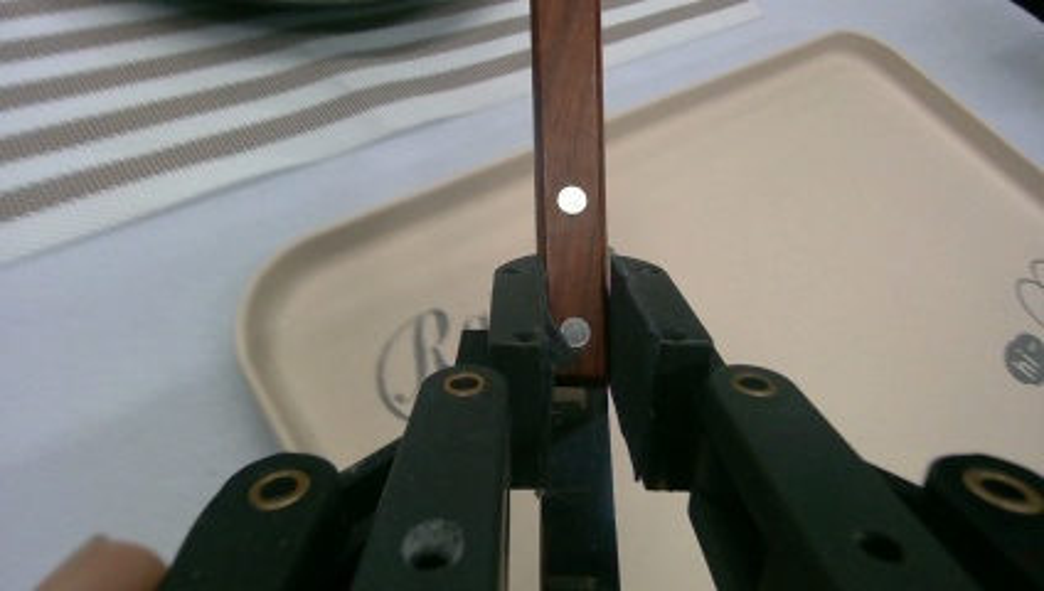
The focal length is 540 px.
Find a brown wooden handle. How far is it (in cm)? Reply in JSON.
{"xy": [560, 144], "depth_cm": 9.9}
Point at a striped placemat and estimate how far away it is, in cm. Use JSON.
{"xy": [171, 97], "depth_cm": 19.3}
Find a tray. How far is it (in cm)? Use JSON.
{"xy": [828, 203], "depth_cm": 24.4}
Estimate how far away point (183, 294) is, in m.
0.159
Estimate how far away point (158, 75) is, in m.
0.197
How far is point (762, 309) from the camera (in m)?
0.205
